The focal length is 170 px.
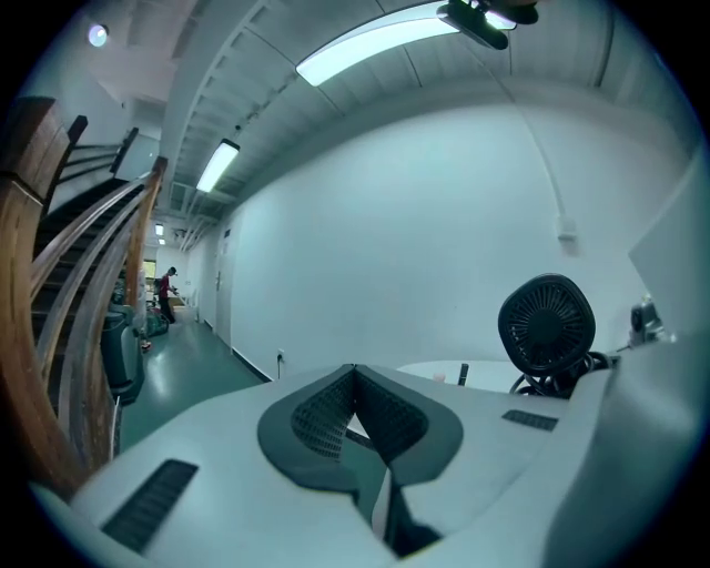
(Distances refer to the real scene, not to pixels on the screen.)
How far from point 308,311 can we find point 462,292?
93.6cm

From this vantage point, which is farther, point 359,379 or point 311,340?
point 311,340

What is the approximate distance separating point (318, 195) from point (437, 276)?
1033mm

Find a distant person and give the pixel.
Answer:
[165, 290]

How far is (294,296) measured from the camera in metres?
1.241

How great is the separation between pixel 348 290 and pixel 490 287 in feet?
2.367

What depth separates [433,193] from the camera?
0.757 meters

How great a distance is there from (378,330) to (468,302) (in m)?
0.455

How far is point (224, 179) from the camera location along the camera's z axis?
1.986m

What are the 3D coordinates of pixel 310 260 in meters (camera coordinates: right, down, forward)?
(-0.311, -0.174, 1.175)

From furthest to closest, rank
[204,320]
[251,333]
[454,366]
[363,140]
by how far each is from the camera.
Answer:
[204,320] → [251,333] → [363,140] → [454,366]

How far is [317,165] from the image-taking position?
4.095 ft

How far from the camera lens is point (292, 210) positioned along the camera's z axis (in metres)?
1.356

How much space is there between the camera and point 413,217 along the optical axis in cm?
80.8

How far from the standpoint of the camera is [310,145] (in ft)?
4.448

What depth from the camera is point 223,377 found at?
1.430 m

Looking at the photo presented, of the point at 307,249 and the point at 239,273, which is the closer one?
the point at 307,249

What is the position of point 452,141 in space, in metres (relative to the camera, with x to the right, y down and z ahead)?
(0.562, -0.818, 0.702)
